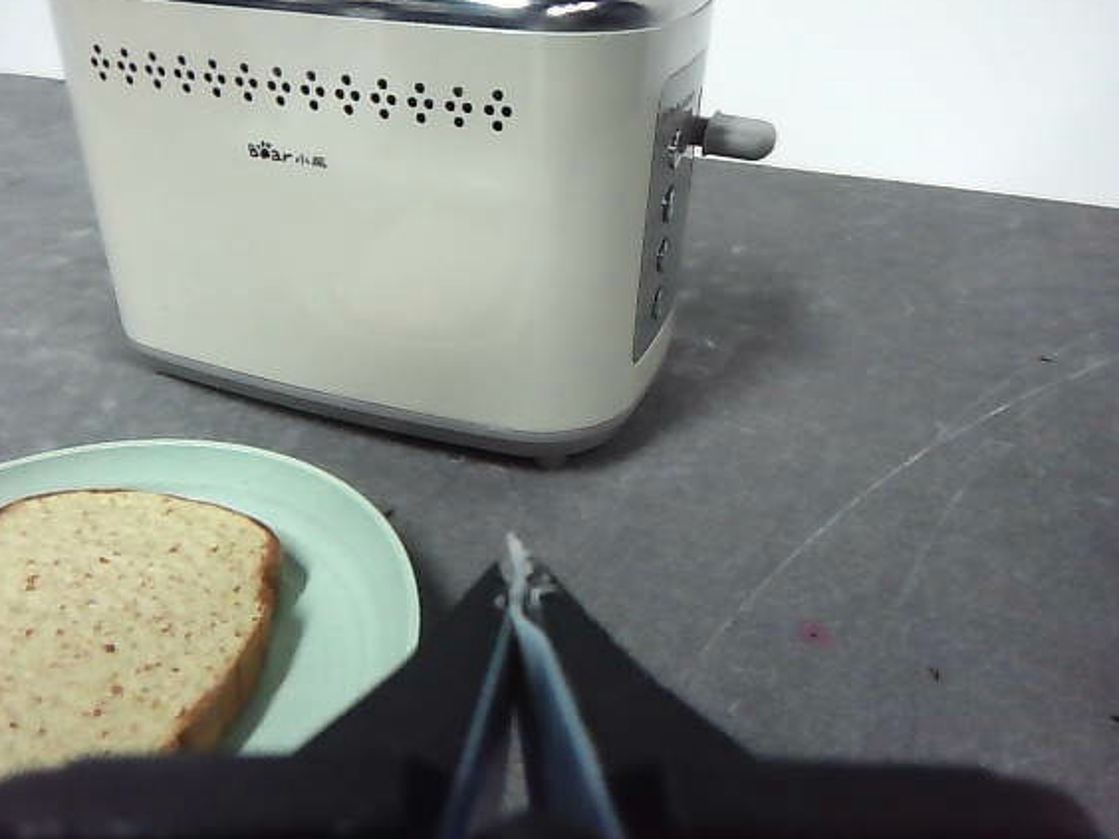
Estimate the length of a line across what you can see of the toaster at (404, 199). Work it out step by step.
Real size ≈ 24.1 cm
Edges: (94, 197), (687, 201)
Apparent size = √((687 - 94)² + (201 - 197)²) = 593 px
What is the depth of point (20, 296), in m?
0.490
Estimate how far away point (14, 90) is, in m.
0.877
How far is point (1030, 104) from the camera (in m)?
0.650
